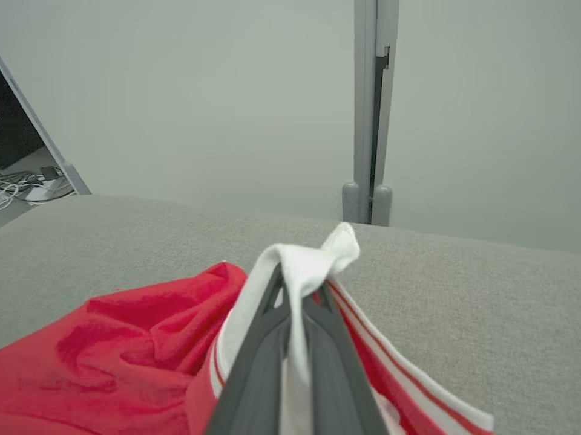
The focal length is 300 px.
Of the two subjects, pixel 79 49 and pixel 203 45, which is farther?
pixel 79 49

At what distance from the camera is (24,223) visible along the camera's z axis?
49.2 centimetres

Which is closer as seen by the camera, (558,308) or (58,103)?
(558,308)

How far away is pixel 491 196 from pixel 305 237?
1.468ft

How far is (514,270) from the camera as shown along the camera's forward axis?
0.29 m

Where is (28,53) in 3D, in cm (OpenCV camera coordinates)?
(-68.4, -43.0, 79.0)

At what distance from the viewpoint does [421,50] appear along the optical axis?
49.8 centimetres

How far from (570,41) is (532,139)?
5.85 inches

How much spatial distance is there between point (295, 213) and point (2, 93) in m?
2.07

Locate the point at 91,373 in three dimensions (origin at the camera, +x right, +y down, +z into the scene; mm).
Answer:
(-146, 114, 207)

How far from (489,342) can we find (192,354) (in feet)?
0.76

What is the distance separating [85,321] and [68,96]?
872 millimetres

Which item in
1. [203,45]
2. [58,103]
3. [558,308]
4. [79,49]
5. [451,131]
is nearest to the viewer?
[558,308]

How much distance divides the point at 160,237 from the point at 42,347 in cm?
19.7

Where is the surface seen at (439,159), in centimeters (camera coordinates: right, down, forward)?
(29.1, -11.4, 58.8)

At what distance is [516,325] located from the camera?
0.23 meters

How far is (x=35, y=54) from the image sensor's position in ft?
2.57

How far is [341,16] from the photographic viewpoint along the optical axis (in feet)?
1.68

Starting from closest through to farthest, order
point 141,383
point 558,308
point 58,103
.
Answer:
point 141,383, point 558,308, point 58,103

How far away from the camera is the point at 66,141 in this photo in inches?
37.92

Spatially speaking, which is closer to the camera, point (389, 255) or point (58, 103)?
point (389, 255)

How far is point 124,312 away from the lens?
23.7cm

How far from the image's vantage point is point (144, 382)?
0.20 m
